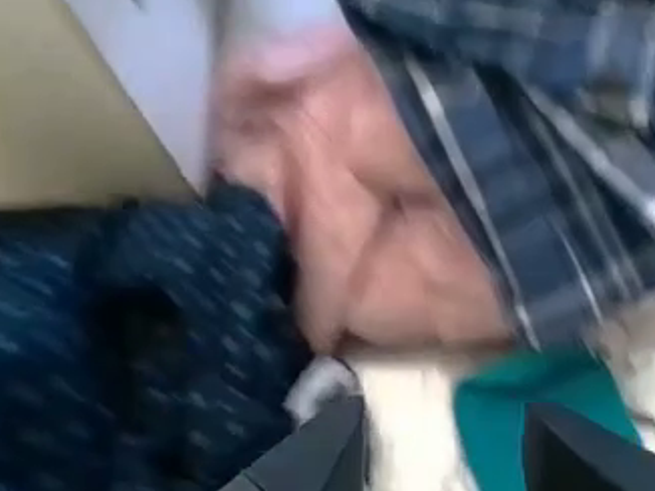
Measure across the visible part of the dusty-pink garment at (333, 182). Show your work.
Real size ≈ 17.8 cm
Edges: (263, 47), (417, 343)
Size in pixels = √((417 - 263)² + (343 - 47)²) = 334 px
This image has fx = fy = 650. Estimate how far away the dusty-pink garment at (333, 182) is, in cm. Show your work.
Distance from the camera = focal length × real size / size in pixels = 650 × 17.8 / 334 = 34.6 cm
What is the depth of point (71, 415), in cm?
19.8
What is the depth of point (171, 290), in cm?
25.1
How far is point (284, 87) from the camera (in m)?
0.334
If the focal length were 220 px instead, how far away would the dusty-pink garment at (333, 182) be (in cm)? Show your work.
Distance from the camera = focal length × real size / size in pixels = 220 × 17.8 / 334 = 11.7 cm
